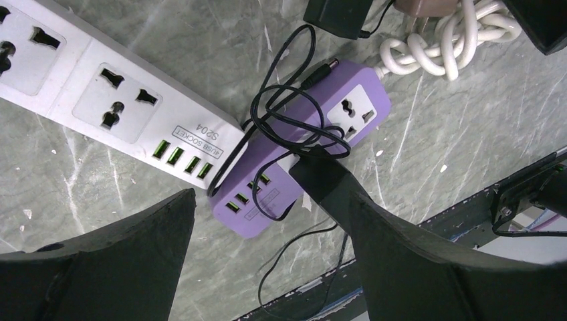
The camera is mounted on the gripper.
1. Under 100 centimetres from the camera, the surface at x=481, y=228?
yes
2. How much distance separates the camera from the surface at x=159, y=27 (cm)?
17.3 centimetres
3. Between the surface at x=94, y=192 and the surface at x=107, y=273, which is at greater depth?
the surface at x=94, y=192
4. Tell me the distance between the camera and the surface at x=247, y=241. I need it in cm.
27.5 centimetres
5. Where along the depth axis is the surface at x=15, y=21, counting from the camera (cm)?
12.7 centimetres
